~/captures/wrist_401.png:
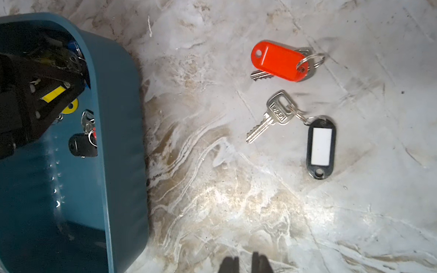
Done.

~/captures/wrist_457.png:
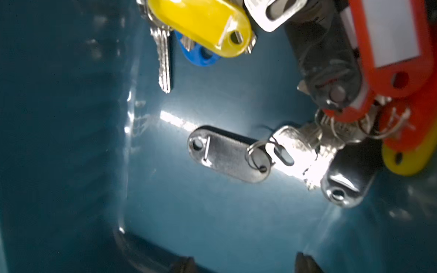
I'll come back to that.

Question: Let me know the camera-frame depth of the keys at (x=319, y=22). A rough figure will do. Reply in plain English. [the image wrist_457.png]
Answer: Looking through the camera, the keys at (x=319, y=22) are about 9 cm away.

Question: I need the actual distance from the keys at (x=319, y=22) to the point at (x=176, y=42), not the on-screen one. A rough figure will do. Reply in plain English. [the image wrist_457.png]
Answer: A string stretched from the keys at (x=319, y=22) to the point at (x=176, y=42) would measure 7 cm.

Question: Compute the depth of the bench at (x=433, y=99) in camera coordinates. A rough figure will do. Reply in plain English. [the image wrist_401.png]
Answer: The bench at (x=433, y=99) appears at a camera distance of 16 cm.

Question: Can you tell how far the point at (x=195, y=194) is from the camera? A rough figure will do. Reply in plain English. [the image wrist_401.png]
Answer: The z-distance from the camera to the point at (x=195, y=194) is 26 cm.

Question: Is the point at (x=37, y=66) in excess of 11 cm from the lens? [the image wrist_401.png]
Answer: Yes

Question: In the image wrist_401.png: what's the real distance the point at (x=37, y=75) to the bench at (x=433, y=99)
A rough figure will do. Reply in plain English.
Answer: The distance separating the point at (x=37, y=75) and the bench at (x=433, y=99) is roughly 30 cm.

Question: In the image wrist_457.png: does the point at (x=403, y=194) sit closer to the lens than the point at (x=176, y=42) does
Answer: Yes

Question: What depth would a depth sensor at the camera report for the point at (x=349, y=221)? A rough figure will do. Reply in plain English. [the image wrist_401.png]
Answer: The camera depth at the point at (x=349, y=221) is 20 cm.

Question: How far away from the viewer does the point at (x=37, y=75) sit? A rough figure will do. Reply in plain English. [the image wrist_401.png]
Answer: From the lens, the point at (x=37, y=75) is about 21 cm away.

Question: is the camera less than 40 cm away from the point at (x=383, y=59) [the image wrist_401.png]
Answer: Yes

